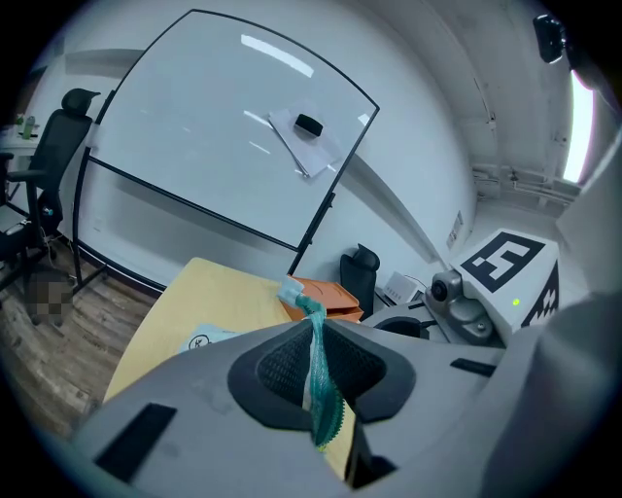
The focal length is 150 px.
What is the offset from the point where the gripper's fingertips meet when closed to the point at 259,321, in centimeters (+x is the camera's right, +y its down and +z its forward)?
(-12.9, 11.4, 19.2)

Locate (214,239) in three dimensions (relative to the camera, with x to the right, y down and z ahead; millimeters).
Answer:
(-595, -49, 783)

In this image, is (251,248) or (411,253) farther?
(411,253)

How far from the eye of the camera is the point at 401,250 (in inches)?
56.66

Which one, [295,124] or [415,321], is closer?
[415,321]

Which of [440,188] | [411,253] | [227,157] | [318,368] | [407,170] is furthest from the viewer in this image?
[411,253]

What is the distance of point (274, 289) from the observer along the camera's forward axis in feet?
1.521

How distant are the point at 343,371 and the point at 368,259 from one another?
113.9 centimetres

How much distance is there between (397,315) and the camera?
121mm

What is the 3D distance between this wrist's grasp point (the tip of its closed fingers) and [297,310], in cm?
27.0

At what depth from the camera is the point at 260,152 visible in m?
0.483

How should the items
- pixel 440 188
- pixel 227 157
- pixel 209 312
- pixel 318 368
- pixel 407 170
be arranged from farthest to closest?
pixel 440 188 → pixel 407 170 → pixel 227 157 → pixel 209 312 → pixel 318 368

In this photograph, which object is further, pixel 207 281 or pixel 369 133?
pixel 369 133

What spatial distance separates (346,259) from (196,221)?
0.993 metres

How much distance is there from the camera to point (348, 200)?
1018 mm

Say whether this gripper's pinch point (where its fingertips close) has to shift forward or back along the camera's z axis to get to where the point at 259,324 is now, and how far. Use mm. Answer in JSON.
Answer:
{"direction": "forward", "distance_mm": 182}

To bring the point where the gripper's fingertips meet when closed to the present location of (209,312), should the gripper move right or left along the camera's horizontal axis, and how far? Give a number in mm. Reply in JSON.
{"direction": "left", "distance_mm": 219}

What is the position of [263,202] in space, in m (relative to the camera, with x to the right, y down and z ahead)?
(-0.200, -0.182, 0.560)

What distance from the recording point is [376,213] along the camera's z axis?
1.149 m

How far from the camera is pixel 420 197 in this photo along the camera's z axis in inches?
43.03

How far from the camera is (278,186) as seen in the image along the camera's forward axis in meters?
0.556

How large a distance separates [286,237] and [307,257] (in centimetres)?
42.5

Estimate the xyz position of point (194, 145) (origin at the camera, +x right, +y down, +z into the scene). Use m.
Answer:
(-0.434, -0.376, 0.383)

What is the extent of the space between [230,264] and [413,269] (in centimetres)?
200.6

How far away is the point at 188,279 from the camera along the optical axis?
29.0 centimetres

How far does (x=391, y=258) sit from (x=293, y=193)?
1.249 metres

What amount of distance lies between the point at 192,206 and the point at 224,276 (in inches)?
12.87
